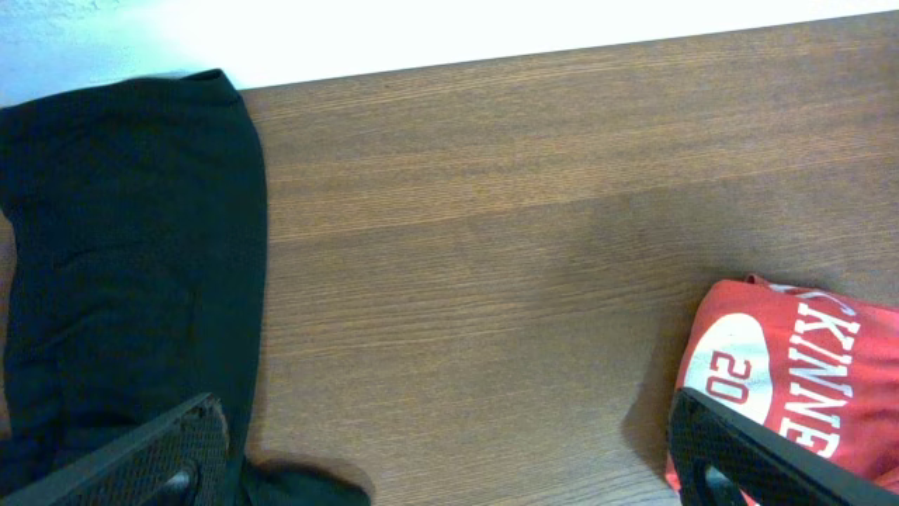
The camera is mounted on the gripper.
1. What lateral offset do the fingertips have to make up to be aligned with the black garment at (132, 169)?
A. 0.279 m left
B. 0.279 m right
A
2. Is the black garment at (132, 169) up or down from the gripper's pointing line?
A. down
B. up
A
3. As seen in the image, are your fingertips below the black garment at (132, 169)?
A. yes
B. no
A
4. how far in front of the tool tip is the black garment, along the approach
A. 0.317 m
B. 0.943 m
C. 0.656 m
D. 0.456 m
A
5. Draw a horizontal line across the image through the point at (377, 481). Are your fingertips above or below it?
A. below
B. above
B
